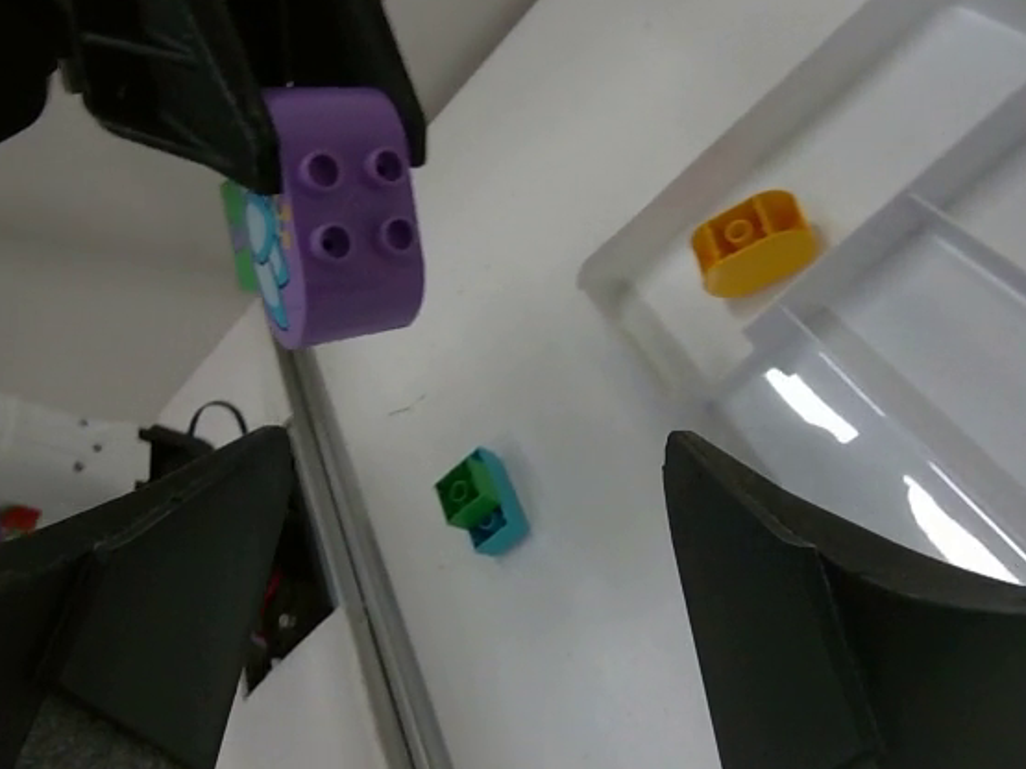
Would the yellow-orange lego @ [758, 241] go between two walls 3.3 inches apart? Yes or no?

Yes.

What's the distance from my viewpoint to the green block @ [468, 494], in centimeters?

I'd say 45.6 centimeters.

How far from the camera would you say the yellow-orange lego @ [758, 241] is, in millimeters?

385 millimeters, roughly.

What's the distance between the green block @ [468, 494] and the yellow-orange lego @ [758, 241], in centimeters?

About 22.8 centimeters apart.

